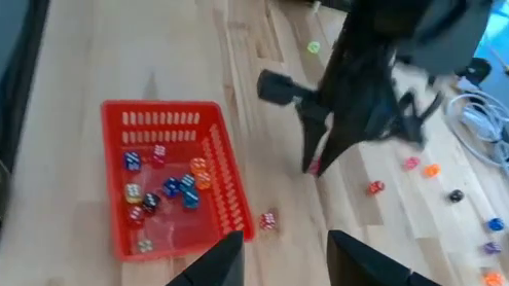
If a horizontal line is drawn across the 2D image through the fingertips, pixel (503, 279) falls below it.
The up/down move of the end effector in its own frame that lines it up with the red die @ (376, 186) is 4 inches down.
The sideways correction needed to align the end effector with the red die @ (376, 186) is 6 inches to the right.
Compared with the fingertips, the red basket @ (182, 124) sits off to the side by 4 inches to the left.
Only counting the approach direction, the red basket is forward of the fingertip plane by 10 inches.
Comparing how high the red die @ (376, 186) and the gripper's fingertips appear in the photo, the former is higher.
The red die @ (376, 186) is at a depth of 17 inches.
